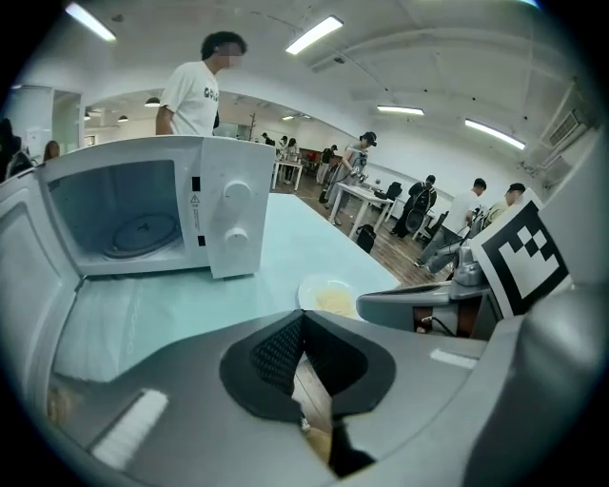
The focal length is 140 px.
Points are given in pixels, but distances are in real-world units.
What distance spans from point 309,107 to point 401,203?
12.818 ft

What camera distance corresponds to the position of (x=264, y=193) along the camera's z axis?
8.15 inches

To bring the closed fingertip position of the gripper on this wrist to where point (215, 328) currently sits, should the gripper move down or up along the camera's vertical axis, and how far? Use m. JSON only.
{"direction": "down", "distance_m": 0.093}

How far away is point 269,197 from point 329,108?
4.580m

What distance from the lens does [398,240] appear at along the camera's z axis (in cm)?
305.8

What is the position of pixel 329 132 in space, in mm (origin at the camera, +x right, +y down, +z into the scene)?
(966, -3997, 4566)

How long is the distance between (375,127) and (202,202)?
250.76 inches

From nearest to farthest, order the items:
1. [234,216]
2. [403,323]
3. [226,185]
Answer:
[403,323]
[226,185]
[234,216]

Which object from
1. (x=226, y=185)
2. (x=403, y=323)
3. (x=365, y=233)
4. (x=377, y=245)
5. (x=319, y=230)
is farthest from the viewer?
(x=377, y=245)

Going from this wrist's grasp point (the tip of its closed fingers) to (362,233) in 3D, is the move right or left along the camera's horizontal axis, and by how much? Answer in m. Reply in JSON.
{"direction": "right", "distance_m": 0.923}

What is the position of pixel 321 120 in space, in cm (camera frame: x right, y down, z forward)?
(51.7, -355.8, 351.7)

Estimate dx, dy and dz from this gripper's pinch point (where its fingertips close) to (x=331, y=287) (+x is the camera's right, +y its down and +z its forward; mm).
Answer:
(57, 58, 212)

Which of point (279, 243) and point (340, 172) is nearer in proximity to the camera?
point (279, 243)

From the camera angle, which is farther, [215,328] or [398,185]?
[398,185]

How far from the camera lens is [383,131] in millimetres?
4000

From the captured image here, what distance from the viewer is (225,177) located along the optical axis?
0.169 m

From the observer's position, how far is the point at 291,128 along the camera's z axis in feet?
13.746

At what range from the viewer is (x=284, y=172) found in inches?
174.05

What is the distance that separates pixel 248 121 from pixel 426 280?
5896mm

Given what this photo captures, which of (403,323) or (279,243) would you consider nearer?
(403,323)

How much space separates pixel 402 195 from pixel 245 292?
212.24 inches

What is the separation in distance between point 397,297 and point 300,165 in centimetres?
438.2

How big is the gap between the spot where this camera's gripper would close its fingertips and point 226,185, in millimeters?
174

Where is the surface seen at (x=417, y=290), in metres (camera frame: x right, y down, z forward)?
(0.116, 0.052, 0.120)

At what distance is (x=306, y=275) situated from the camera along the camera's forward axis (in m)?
0.351

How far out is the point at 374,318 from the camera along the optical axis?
0.122 m

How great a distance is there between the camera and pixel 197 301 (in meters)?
0.218
